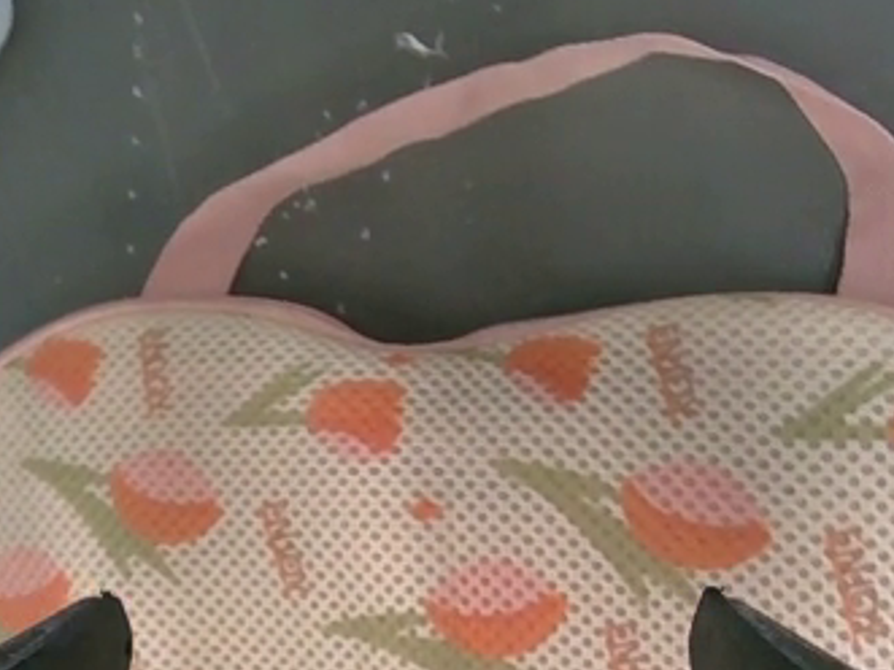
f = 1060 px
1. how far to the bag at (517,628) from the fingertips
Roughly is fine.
Approx. 0.08 meters.
